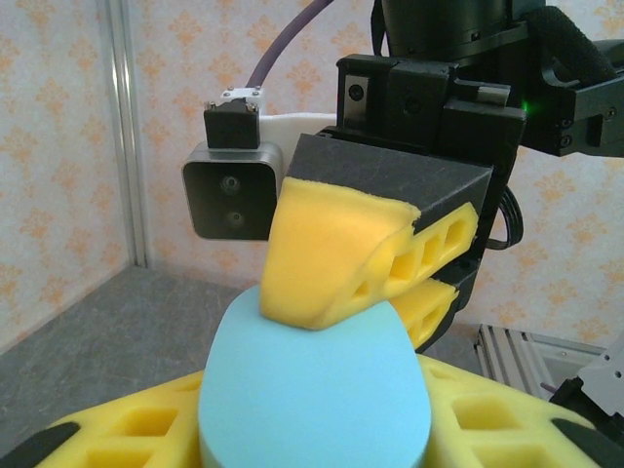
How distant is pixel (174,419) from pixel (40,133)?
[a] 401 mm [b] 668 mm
[b] 668 mm
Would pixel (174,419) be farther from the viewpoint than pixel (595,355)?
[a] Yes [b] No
[b] No
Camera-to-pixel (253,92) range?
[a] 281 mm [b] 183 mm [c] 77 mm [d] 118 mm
[b] 183 mm
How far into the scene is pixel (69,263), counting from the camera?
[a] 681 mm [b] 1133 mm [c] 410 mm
[a] 681 mm
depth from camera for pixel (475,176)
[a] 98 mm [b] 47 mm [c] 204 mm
[a] 98 mm
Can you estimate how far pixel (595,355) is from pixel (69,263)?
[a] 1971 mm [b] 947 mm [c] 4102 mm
[b] 947 mm
